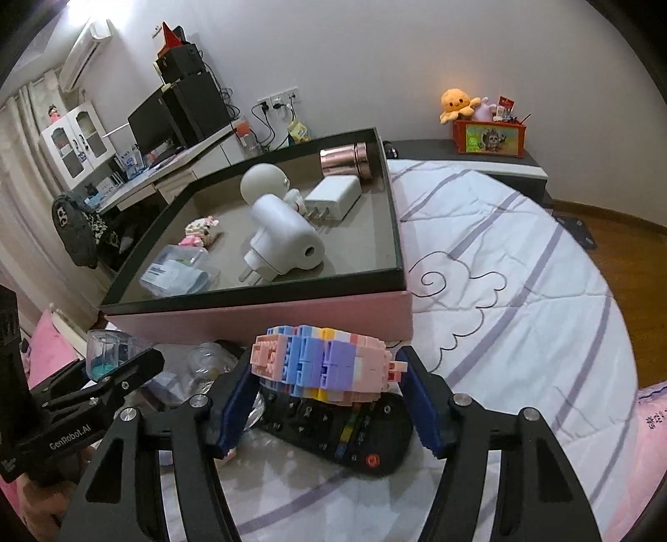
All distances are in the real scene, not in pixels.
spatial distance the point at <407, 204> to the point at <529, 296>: 0.14m
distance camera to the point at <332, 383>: 0.07m
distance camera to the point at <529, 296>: 0.13m
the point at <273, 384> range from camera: 0.08m
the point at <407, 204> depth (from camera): 0.23m
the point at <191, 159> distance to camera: 0.95m
